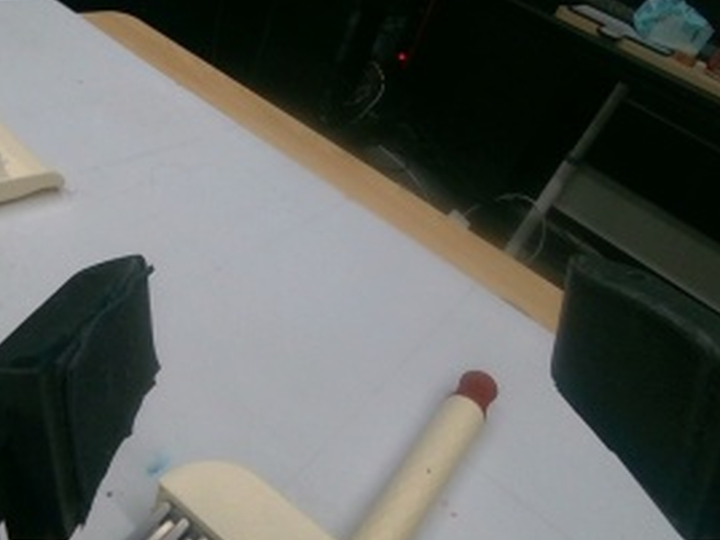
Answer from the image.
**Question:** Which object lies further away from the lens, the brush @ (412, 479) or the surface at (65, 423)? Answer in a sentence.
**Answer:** The brush @ (412, 479) is the more distant one.

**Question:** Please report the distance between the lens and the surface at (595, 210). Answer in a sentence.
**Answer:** I'd estimate 63.8 inches.

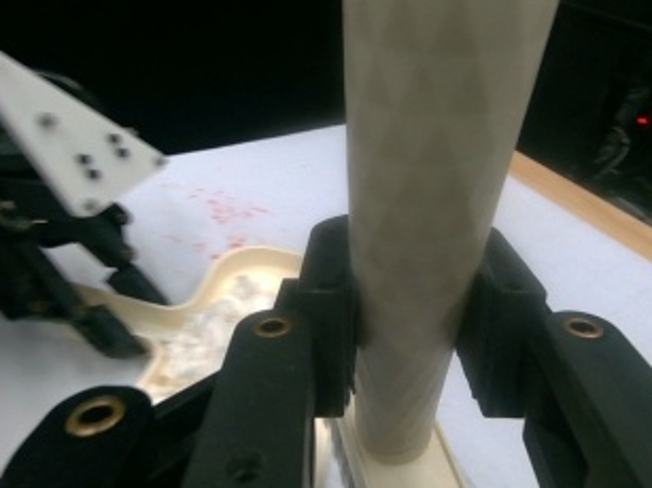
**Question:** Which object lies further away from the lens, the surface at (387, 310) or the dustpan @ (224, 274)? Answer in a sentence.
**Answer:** The dustpan @ (224, 274) is the more distant one.

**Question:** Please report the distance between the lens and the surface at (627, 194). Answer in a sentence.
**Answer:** I'd estimate 68.7 inches.

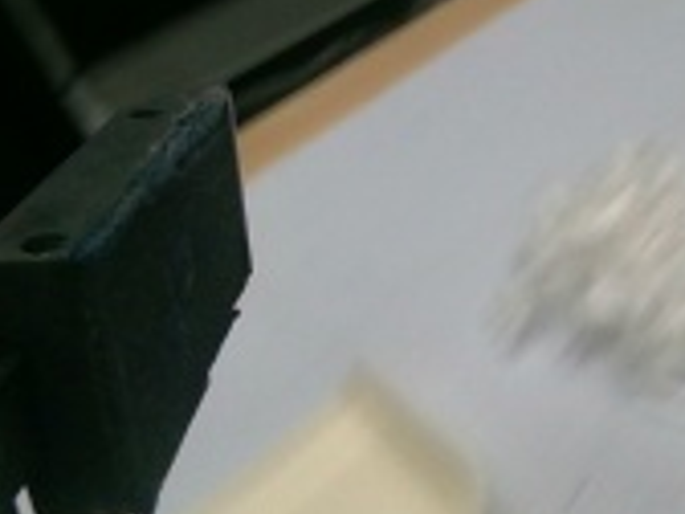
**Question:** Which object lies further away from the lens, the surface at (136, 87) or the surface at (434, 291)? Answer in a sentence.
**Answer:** The surface at (136, 87) is the more distant one.

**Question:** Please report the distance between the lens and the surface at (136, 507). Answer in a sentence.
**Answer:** I'd estimate 3.0 inches.

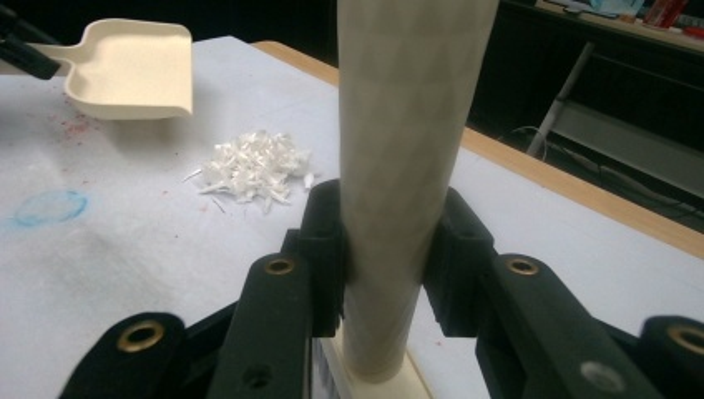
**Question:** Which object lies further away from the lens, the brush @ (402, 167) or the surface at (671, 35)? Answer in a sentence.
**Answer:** The surface at (671, 35) is the more distant one.

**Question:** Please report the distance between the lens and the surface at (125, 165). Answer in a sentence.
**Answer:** I'd estimate 13.8 inches.

